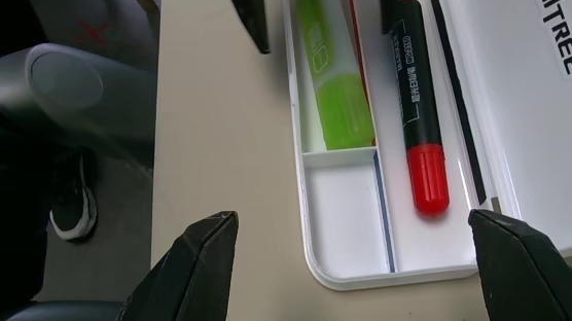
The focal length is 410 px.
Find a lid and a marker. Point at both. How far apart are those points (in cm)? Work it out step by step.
Lid: at (557, 32), depth ≈ 16.8 cm
Marker: at (426, 158), depth ≈ 19.1 cm
Offset across the image ≈ 7.1 cm
Depth offset = 19.1 − 16.8 = 2.3 cm
Straight-line distance = √(offset across the image² + depth offset²) = √(7.1² + 2.3²) = 7.5 cm
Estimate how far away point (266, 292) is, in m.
0.184
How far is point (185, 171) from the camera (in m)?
0.202
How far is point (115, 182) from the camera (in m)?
0.996
